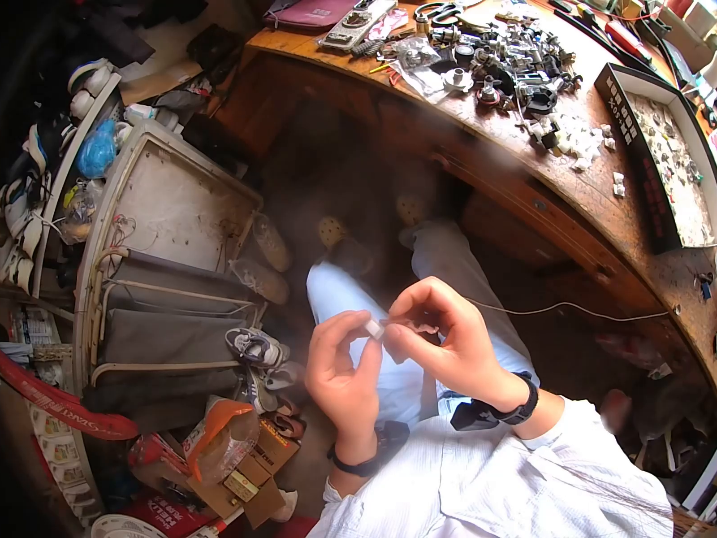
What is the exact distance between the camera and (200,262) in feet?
3.304

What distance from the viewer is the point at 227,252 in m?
1.140

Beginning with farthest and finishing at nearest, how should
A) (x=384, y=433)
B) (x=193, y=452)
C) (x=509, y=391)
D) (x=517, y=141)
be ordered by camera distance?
(x=193, y=452)
(x=384, y=433)
(x=517, y=141)
(x=509, y=391)

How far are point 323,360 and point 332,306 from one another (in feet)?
1.051

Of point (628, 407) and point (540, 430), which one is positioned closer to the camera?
point (540, 430)

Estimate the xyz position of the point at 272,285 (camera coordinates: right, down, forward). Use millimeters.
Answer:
(-365, 69, 1134)

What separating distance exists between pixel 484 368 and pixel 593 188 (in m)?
0.274

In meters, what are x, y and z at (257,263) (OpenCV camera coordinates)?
(-0.427, -0.022, 1.117)

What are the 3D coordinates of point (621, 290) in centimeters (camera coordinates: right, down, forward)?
(45.8, 3.9, 32.1)

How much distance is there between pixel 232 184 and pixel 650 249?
1241mm

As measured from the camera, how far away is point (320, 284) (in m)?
0.576

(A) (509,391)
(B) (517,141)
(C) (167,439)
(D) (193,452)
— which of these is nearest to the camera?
(A) (509,391)

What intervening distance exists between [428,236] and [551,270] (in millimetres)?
507

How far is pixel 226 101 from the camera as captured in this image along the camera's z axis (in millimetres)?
837

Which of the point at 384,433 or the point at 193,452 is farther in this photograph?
the point at 193,452

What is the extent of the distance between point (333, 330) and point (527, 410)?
22.2 cm

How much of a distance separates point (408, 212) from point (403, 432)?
0.838 meters

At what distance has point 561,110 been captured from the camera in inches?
10.49

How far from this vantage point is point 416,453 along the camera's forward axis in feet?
0.942

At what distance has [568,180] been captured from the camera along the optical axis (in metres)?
0.260

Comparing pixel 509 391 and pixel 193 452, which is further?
pixel 193 452

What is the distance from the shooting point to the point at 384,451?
29.7 cm

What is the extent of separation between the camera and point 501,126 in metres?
0.290
